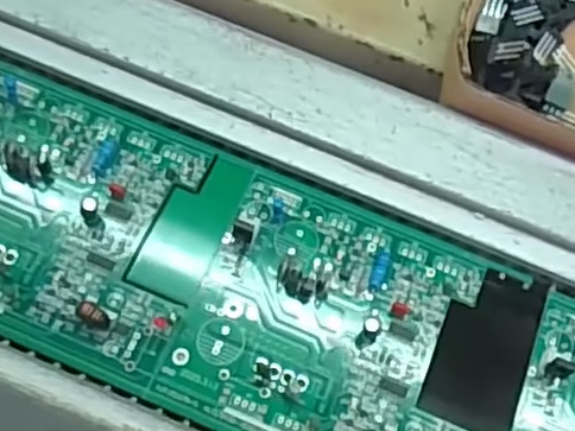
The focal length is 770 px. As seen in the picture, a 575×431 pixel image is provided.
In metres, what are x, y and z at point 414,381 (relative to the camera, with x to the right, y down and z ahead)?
(0.043, 0.057, 0.261)

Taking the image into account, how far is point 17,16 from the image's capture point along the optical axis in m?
0.29

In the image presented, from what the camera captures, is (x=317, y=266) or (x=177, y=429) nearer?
(x=177, y=429)

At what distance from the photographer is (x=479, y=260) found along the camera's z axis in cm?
28.2

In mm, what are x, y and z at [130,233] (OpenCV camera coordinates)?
(-57, 6, 276)

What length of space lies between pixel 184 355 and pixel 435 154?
0.381ft

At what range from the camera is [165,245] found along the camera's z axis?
0.27 metres

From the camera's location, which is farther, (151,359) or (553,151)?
(553,151)

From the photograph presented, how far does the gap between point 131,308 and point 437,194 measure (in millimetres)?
117

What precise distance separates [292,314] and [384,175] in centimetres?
6.2

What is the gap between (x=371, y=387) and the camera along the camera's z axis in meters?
0.26

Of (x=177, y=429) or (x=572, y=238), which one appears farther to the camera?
(x=572, y=238)

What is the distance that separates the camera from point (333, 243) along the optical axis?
27.9 centimetres

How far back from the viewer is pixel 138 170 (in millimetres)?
285

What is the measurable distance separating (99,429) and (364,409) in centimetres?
8.6

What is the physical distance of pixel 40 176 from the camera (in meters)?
0.28

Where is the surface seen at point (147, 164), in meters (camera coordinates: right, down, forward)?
(-0.052, -0.019, 0.287)

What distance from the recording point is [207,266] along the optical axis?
27.3 cm

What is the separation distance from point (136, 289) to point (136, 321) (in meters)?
0.01

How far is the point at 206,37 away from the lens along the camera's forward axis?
29.8 cm
